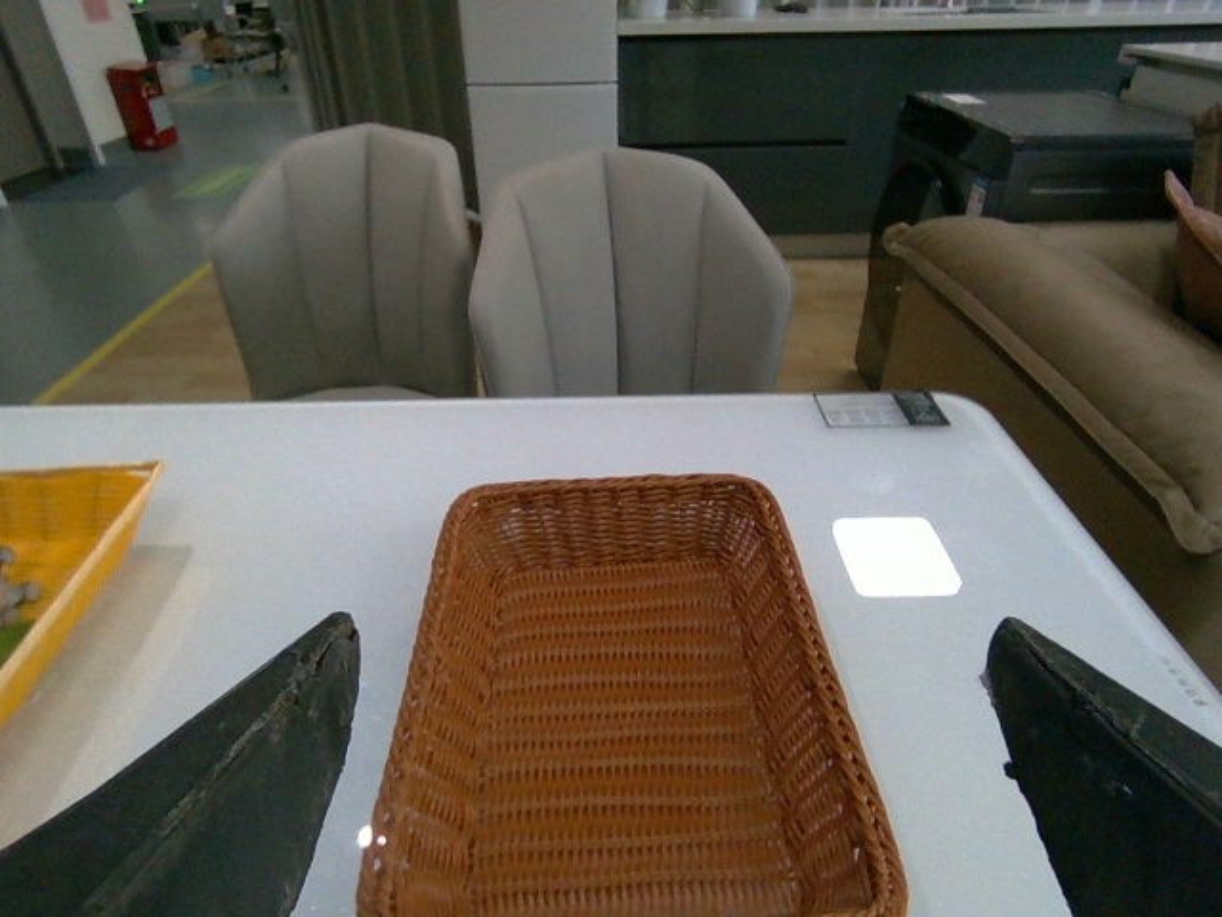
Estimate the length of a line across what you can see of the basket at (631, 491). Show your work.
Actual size ≈ 23.8 cm
Opposite edges: (403, 696), (844, 696)
Size in the image = 844 − 403 = 441 px
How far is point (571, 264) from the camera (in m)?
1.081
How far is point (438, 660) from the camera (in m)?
0.447
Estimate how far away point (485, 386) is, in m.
1.070
